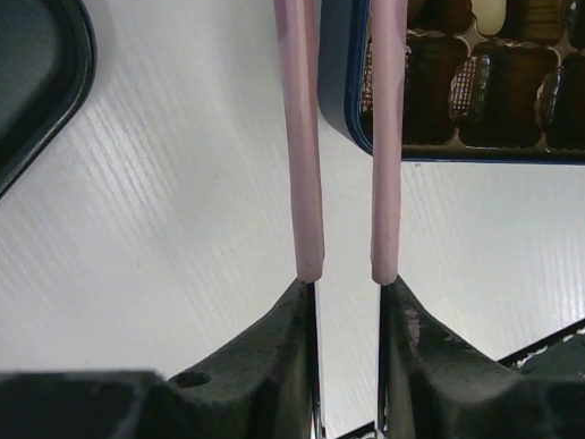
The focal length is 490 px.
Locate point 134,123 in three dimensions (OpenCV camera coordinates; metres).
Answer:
(-0.068, -0.042, 0.224)

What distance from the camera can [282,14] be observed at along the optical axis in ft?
0.325

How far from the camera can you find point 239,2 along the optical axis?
213 millimetres

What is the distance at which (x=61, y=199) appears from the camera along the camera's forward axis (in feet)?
0.756

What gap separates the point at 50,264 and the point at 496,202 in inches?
9.02

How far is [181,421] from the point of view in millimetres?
41

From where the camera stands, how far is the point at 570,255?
28.8 centimetres

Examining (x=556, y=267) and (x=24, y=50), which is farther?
(x=556, y=267)

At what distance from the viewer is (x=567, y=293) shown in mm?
299

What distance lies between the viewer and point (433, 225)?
0.870ft

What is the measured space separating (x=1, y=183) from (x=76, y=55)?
56mm

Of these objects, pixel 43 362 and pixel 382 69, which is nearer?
pixel 382 69

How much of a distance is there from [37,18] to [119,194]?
0.250 feet

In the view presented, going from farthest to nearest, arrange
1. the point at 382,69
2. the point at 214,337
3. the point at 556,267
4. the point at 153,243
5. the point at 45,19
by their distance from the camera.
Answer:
the point at 556,267
the point at 214,337
the point at 153,243
the point at 45,19
the point at 382,69

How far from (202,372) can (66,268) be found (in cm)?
18.6

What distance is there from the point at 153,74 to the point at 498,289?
224 millimetres

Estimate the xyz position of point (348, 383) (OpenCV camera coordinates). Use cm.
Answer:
(3.4, 9.9, 29.3)

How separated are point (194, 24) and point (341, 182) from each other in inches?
3.85

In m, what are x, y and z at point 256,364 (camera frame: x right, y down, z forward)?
(-0.006, 0.024, 0.082)

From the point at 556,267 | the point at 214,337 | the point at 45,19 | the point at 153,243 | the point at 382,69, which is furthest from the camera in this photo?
the point at 556,267

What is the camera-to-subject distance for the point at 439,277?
0.278m

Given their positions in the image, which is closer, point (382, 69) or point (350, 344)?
point (382, 69)

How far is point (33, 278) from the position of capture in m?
0.241
